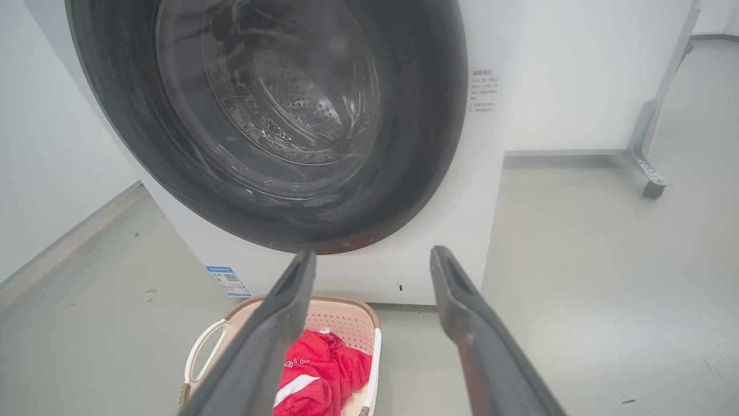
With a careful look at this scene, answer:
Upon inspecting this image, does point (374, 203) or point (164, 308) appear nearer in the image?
point (374, 203)

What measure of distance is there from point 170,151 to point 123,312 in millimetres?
601

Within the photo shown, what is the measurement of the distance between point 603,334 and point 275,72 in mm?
651

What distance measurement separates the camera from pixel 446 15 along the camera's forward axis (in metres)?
0.237

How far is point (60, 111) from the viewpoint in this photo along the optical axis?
2.809ft

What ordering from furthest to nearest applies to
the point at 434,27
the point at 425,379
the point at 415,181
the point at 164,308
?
the point at 164,308 → the point at 425,379 → the point at 415,181 → the point at 434,27

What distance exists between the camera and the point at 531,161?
0.946m

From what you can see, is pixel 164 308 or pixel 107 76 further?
pixel 164 308

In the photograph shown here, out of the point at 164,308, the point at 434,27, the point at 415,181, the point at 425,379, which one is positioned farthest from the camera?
the point at 164,308

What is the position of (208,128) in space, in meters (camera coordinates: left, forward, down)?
(0.234, 0.410, -0.149)

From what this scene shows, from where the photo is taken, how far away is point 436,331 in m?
0.580

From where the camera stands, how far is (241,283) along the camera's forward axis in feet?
2.115

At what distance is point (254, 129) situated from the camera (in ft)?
1.417

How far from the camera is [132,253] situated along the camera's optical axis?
911mm

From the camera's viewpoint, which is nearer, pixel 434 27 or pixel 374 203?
pixel 434 27

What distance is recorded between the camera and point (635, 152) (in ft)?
2.800

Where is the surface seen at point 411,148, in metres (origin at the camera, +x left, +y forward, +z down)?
(-0.049, 0.325, -0.094)

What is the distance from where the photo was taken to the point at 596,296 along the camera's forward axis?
0.510 metres

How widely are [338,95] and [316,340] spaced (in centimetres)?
42.9

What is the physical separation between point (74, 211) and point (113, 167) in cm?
21.4

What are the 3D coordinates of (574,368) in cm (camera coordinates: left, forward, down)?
(-32.7, 43.9, 22.0)

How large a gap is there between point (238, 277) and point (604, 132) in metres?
1.122

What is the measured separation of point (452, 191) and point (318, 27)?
0.268 m
